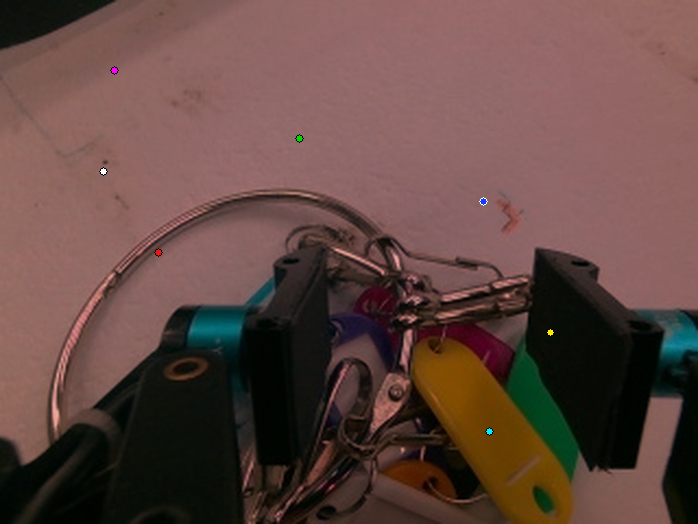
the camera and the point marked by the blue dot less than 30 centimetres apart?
yes
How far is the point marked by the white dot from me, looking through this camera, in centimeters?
Around 14.9 centimetres.
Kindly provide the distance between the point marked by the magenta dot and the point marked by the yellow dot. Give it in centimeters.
I'd say 16.0 centimetres.
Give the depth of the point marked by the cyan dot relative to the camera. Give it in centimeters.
Estimated at 9.8 centimetres.
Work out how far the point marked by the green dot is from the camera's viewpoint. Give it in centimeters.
I'd estimate 15.2 centimetres.
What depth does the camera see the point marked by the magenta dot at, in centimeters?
16.4 centimetres or so.
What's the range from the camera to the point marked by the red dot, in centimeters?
13.9 centimetres or so.
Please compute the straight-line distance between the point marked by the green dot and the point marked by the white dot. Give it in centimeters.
Around 6.0 centimetres, point to point.
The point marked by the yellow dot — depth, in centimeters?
Depth: 8.6 centimetres.
